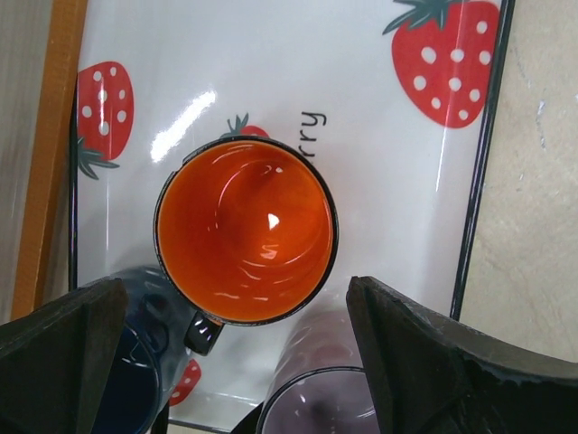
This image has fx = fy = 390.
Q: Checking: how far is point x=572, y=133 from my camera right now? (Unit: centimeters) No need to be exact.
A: approx. 24cm
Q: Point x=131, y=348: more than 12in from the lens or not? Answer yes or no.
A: no
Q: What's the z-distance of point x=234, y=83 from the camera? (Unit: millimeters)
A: approx. 253mm
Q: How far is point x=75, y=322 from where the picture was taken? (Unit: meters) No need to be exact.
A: approx. 0.10m
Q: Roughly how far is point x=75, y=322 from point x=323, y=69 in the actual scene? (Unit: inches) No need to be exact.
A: approx. 8in
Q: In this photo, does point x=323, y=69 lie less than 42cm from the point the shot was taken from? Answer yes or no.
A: yes
